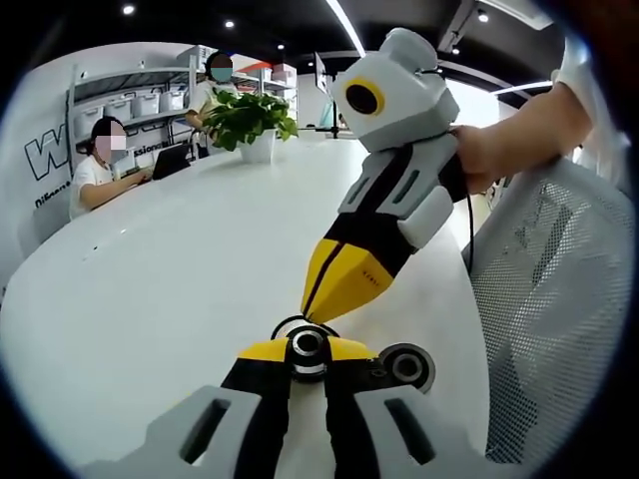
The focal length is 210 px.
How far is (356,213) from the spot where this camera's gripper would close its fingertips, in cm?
8.2

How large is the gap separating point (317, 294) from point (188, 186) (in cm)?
59.7

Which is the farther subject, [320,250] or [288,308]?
[288,308]

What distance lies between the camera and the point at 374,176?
0.139 meters

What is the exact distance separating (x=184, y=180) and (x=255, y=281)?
62.8 cm

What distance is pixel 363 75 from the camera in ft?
0.308

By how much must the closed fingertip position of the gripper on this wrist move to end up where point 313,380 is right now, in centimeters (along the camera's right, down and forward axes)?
(-0.5, 3.1, 0.1)

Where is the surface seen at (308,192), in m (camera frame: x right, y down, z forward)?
(-0.015, -0.106, 0.426)

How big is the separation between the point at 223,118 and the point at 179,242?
0.589 m

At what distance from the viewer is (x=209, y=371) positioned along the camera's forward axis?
116mm

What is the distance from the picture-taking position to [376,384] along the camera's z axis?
0.206 ft

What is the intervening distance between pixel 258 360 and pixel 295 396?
0.175ft

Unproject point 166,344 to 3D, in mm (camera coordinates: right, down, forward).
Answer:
(-123, 84, 128)

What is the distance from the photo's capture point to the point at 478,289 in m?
0.184

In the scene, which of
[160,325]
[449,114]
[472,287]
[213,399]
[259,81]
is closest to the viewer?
[213,399]

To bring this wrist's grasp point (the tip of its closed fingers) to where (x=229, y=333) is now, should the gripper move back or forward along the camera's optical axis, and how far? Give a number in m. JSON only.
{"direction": "forward", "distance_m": 0.031}

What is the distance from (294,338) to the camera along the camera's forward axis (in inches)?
4.91

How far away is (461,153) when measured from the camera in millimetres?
111

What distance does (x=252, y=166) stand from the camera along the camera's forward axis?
693 millimetres

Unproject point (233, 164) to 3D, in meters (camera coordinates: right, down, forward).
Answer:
(-0.330, -0.319, 0.762)

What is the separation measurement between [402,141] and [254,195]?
13.84 inches

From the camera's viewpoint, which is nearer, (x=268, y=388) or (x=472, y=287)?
(x=268, y=388)

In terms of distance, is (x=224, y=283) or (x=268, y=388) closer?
(x=268, y=388)

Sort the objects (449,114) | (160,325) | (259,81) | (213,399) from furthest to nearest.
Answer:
1. (259,81)
2. (160,325)
3. (449,114)
4. (213,399)

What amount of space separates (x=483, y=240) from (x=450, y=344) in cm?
15.9

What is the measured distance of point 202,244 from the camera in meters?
0.257

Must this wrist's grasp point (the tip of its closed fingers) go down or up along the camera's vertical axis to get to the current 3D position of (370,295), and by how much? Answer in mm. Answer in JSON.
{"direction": "up", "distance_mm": 32}
